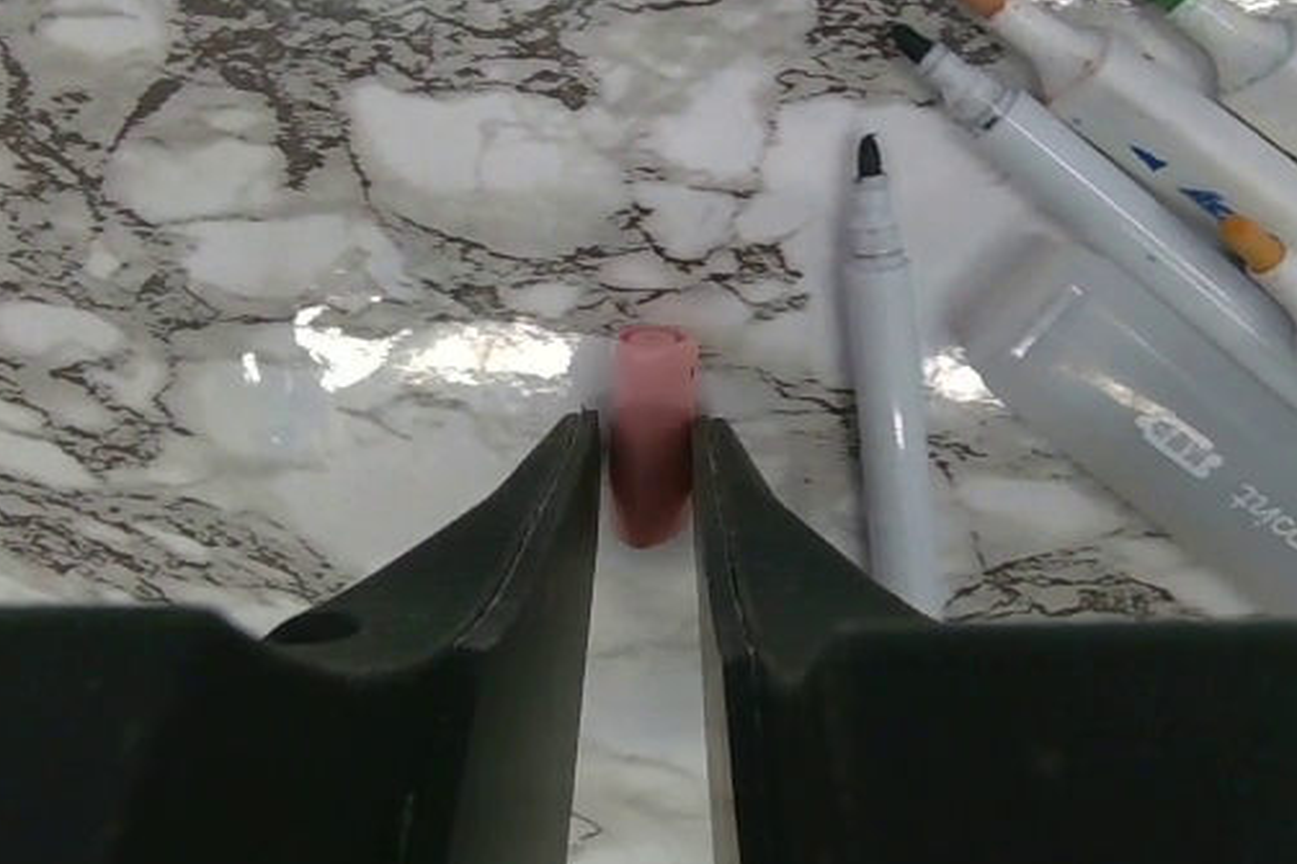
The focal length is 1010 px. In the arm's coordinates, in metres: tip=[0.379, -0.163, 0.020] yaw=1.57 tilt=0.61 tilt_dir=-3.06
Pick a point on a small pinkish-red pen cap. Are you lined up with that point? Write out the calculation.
Small pinkish-red pen cap: at (656, 357)
Where the gripper would land if it went straight down: (644, 443)
Error right in the image ≈ 0.002 m
Error up in the image ≈ 0.014 m
Image right, in the arm's axes = (cos(yaw), sin(yaw)) = (cos(1.57), sin(1.57)) = (0.001, 1.000)
Image up, in the arm's axes = (-sin(yaw), cos(yaw)) = (-1.000, 0.001)
Move = error right × image right + error up × image up = 0.002 × (0.001, 1.000) + 0.014 × (-1.000, 0.001) = (-0.014, 0.002) m
Target = tip + move = (0.379, -0.163) + (-0.014, 0.002) = (0.365, -0.161) m
Length of the move = √((-0.014)² + 0.002²) = 0.014 m
Lined up (within 0.02 m)? 0.014 < 0.02, so yes
